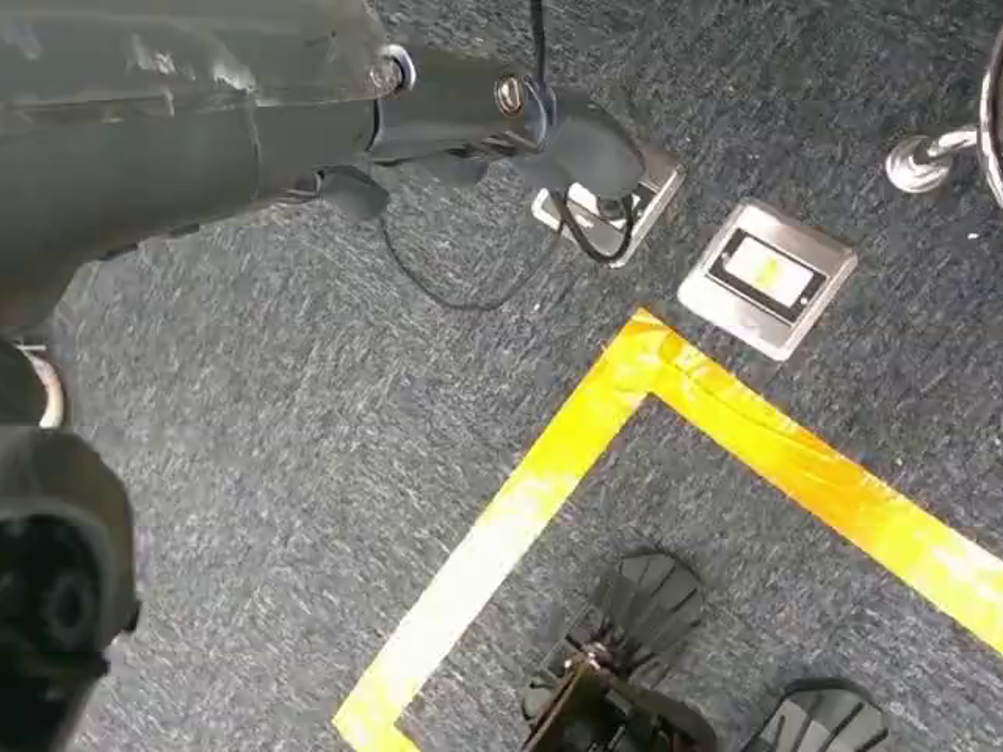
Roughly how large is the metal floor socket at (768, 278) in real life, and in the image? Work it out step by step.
Physical span ≈ 11.8 cm
Edge pixels: (712, 239), (820, 313)
Apparent span = sqrt((820 - 712)^2 + (313 - 239)^2) = 131 px
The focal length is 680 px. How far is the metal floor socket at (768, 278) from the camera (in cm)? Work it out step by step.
Distance from the camera = focal length * physical span / apparent span = 680 * 11.8 / 131 = 61.3 cm
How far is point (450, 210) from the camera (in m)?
0.762
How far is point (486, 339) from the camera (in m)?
0.723
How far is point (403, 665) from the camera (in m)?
0.733
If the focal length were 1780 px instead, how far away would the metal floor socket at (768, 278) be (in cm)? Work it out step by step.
Distance from the camera = focal length * physical span / apparent span = 1780 * 11.8 / 131 = 160.3 cm
